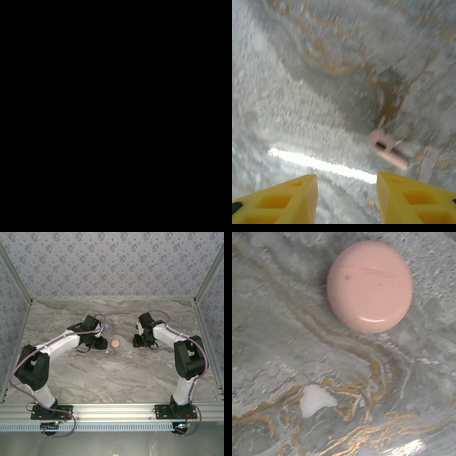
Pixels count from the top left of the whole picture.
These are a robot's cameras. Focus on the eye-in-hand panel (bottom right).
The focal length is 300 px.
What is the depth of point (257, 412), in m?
0.162
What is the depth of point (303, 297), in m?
0.166
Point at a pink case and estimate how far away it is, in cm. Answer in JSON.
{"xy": [369, 286], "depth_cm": 15.6}
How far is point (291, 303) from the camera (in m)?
0.164
